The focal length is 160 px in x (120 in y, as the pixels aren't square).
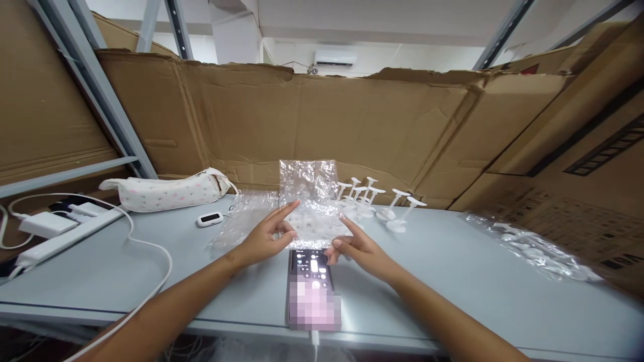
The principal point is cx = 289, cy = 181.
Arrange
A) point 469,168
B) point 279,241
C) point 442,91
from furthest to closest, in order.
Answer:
point 469,168 > point 442,91 > point 279,241

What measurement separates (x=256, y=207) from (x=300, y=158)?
24.4 centimetres

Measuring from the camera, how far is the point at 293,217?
1.397 feet

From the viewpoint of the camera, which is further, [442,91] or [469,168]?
[469,168]

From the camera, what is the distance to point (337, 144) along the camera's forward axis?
48.1 centimetres

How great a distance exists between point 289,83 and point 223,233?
50.5 centimetres

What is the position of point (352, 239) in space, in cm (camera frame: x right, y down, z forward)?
(11.5, 14.0, 28.8)

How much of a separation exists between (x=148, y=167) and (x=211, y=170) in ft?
0.75

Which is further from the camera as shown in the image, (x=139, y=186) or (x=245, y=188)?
(x=245, y=188)

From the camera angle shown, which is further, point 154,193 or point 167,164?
point 167,164

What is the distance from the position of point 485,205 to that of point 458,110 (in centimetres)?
44.4

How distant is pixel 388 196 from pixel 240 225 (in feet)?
1.66

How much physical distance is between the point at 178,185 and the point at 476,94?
780 mm

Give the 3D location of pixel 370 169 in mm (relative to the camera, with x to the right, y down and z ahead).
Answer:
(262, -50, 517)

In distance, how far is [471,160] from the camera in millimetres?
457

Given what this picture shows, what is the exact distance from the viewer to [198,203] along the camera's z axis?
491mm

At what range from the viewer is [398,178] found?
52.4 cm

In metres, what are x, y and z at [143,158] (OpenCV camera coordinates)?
(-0.451, -0.093, 0.490)

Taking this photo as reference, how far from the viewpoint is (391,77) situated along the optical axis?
0.37 metres

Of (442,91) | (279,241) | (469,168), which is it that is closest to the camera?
(279,241)

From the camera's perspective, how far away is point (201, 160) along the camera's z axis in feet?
1.75

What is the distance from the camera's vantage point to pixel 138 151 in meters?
0.47

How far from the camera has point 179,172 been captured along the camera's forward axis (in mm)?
565
